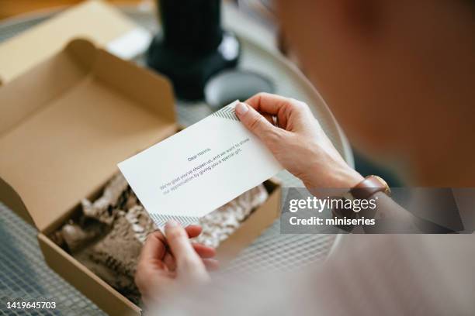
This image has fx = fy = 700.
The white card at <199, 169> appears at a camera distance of 68 cm.
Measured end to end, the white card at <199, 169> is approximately 13 cm.
